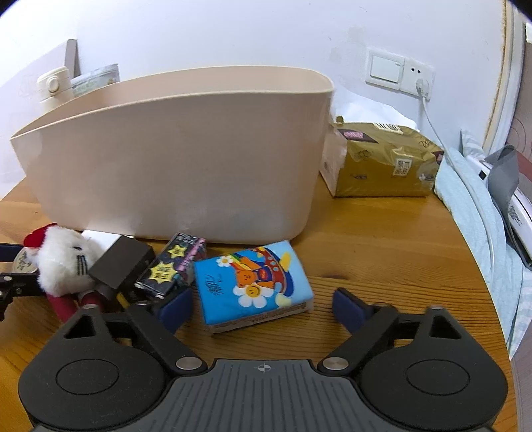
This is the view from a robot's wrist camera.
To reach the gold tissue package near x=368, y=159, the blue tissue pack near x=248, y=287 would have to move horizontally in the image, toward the right.
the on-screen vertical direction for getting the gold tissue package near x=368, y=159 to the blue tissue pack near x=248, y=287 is down
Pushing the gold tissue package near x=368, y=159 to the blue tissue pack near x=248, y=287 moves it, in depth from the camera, closer
